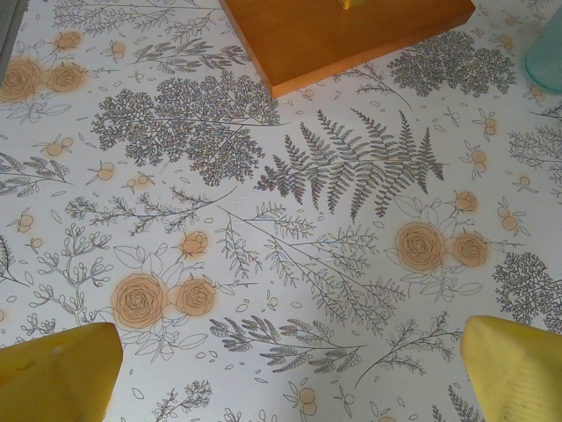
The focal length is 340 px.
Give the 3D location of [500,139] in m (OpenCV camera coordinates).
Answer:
(0.191, -0.064, 0.298)

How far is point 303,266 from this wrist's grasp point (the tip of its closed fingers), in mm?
167

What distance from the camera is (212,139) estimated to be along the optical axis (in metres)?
0.284

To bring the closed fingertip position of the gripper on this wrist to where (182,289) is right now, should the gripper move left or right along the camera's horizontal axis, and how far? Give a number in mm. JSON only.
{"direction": "left", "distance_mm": 76}

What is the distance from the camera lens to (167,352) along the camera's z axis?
238 mm

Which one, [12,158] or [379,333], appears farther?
[12,158]

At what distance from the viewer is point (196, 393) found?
0.232 meters

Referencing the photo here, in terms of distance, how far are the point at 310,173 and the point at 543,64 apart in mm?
228

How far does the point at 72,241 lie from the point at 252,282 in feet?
0.457

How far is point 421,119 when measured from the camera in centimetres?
30.0

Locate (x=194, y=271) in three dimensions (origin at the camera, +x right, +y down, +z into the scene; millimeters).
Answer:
(-67, 44, 254)

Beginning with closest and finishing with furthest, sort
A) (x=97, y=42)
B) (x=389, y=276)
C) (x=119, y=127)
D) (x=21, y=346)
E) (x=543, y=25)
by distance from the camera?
(x=21, y=346), (x=389, y=276), (x=119, y=127), (x=97, y=42), (x=543, y=25)

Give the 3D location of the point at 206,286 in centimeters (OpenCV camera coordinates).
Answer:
(-5.7, 5.5, 25.2)

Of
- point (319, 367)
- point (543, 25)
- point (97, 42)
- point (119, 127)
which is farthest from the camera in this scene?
point (543, 25)

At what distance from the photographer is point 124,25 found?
31.1 centimetres

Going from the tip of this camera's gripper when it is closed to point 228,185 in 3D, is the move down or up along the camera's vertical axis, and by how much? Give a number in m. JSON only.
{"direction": "up", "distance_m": 0.055}

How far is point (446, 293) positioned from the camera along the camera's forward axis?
259 mm

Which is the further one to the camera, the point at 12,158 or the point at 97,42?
the point at 97,42

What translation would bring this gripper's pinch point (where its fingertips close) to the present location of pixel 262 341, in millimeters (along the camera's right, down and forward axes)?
(-17, 58, 150)

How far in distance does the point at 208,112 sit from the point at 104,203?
112 millimetres

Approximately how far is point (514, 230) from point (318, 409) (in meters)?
0.208

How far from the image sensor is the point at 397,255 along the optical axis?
266mm

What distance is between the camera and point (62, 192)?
26.6cm

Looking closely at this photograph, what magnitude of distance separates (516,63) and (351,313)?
11.17 inches

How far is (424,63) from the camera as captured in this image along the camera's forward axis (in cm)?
31.6

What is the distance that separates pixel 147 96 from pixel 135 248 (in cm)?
13.2

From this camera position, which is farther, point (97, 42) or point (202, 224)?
point (97, 42)
